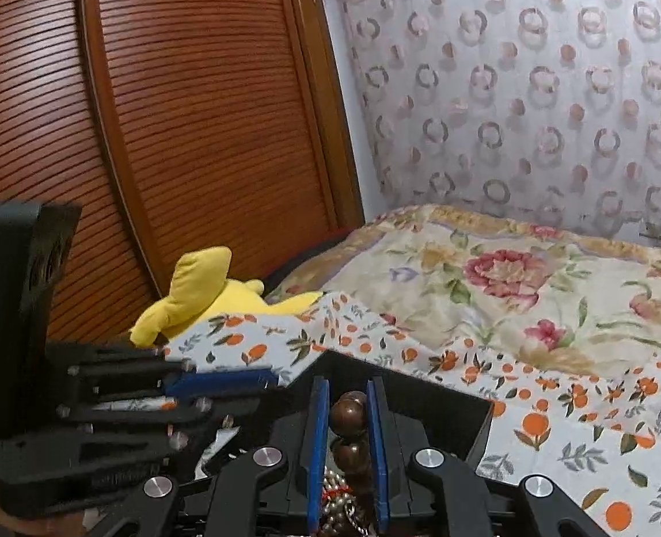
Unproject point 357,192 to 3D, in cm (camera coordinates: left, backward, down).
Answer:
(-17.1, -227.8, -49.7)

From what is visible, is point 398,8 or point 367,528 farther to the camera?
point 398,8

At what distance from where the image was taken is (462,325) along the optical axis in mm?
735

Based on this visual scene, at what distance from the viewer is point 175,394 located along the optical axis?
15.5 centimetres

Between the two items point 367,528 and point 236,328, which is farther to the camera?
point 236,328

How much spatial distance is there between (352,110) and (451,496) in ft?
7.57

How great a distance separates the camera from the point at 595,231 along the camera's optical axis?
1.51 meters

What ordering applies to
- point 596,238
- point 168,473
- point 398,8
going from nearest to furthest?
point 168,473 < point 596,238 < point 398,8

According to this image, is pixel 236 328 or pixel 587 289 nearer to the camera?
pixel 236 328

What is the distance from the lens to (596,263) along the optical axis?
85.7 centimetres

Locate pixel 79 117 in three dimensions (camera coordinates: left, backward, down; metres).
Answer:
(0.596, -0.630, -0.374)

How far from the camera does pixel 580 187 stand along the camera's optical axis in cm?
148.7

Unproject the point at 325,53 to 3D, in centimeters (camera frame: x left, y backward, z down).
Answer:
(4.4, -186.5, -130.7)

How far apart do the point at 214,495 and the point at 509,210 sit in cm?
206.1

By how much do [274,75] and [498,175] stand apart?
1.32 meters

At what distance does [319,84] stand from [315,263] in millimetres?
677

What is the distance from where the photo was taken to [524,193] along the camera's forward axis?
67.14 inches

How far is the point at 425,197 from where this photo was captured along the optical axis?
2.10 m

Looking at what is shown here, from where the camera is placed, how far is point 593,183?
142.5 centimetres

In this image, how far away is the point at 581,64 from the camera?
1.20 metres

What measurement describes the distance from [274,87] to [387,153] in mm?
1216

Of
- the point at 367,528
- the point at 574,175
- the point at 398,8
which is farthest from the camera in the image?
the point at 398,8

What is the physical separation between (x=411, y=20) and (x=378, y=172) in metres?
1.02
